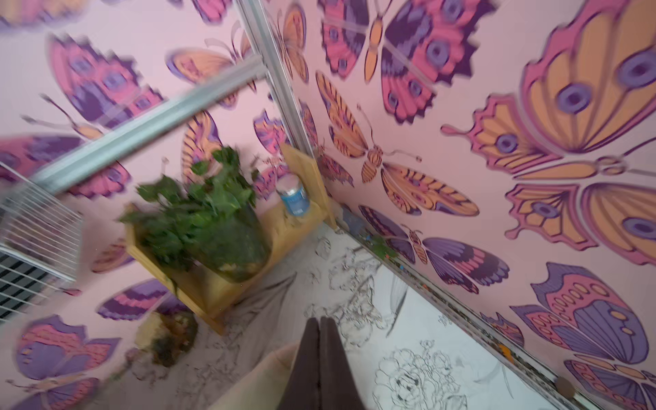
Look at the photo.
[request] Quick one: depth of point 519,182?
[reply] Around 23.9 cm.
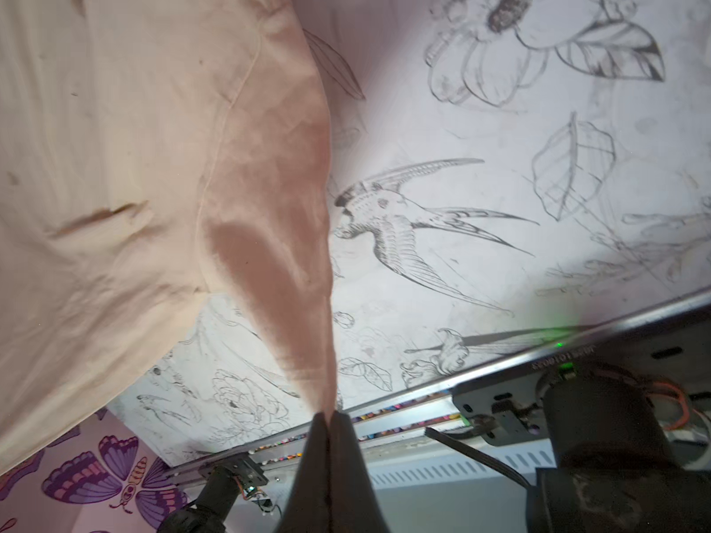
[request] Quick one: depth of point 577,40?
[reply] Around 16.3 cm.
